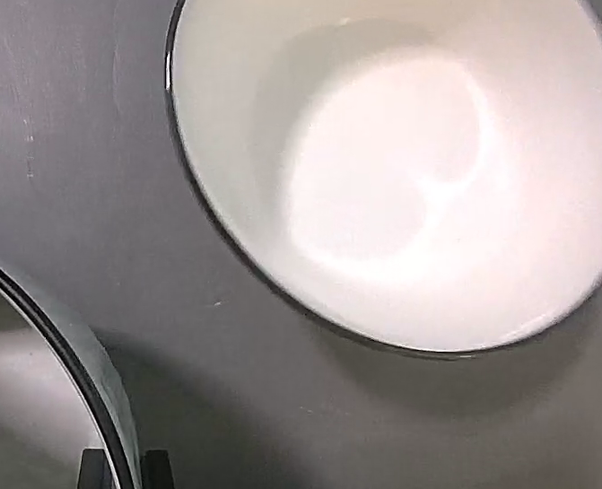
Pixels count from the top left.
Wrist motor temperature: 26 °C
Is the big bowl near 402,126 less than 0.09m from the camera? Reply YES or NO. NO
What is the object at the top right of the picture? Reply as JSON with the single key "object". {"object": "bowl"}
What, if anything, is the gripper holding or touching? the dark rim of a round, pale container
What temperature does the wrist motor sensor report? 26 °C
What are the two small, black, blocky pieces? the gripper's fingers
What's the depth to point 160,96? Around 0.165m.
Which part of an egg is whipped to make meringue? the egg white
